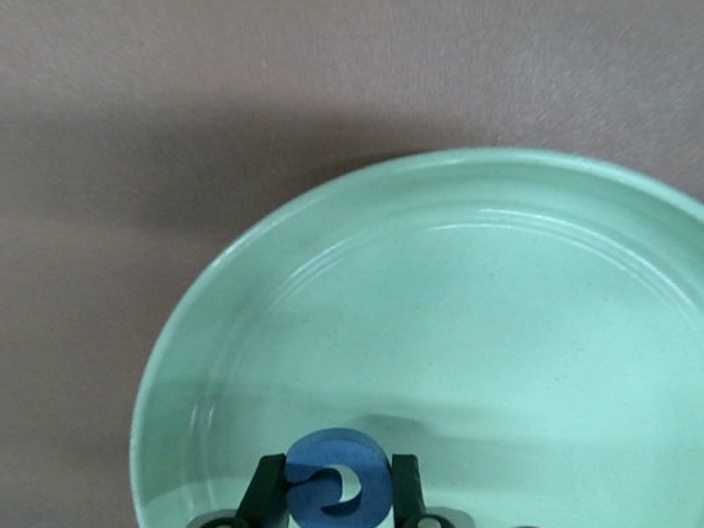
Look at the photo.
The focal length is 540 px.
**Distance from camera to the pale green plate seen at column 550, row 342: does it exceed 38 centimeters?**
no

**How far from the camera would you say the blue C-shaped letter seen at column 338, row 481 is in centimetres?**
Estimated at 14.8 centimeters.

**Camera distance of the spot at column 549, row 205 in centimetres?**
Maybe 14.2 centimeters.

